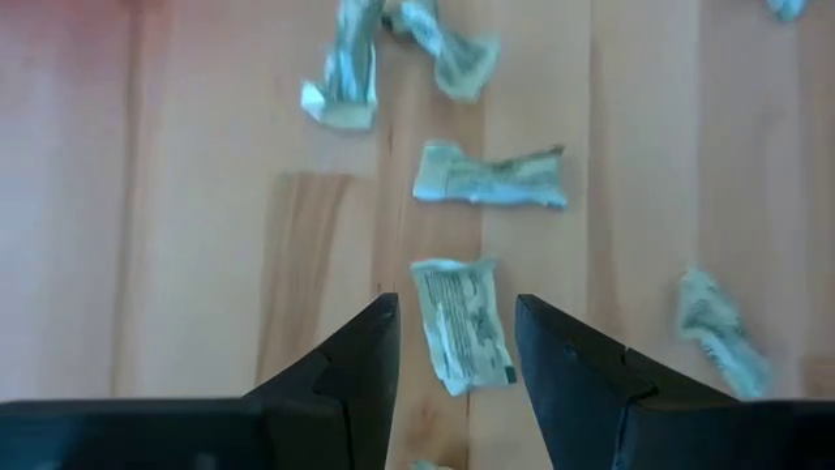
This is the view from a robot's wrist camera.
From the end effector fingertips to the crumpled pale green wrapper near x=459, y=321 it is 56 mm.
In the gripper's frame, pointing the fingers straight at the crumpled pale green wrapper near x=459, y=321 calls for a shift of 5 mm to the right and 31 mm down.
